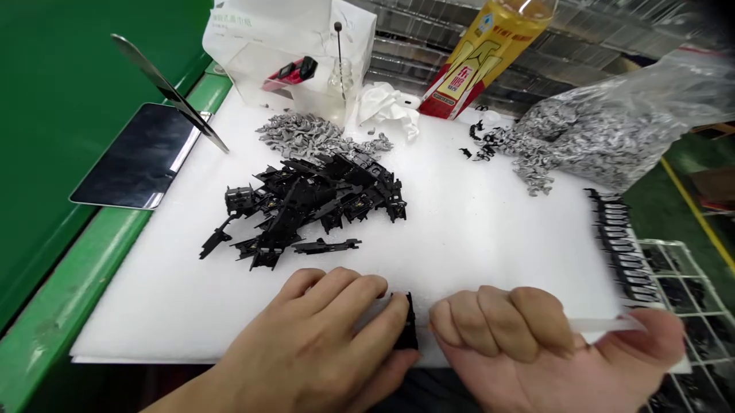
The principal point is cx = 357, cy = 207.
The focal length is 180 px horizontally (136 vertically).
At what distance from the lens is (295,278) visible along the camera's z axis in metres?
0.144

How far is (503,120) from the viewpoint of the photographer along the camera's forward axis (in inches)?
12.70

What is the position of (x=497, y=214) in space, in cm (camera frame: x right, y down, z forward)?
(17.6, 1.1, 22.9)

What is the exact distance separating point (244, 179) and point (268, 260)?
4.35 inches

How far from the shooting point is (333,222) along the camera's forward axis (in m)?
0.177

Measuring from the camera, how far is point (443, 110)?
0.861 ft

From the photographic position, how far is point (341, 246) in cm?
16.7

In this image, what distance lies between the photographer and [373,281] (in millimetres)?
130

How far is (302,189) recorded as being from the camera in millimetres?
152

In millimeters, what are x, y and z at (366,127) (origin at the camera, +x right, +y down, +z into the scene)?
(14, -140, 240)

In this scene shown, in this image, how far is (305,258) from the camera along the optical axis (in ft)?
0.564

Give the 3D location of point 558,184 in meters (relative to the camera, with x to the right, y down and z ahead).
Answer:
(0.289, -0.044, 0.261)

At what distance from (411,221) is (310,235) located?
4.38 inches

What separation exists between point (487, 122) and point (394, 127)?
0.636 ft

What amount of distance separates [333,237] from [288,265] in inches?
2.08

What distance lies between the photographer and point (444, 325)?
0.135 m

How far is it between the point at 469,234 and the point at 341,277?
0.540ft

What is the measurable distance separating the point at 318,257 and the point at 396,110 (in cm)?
24.6
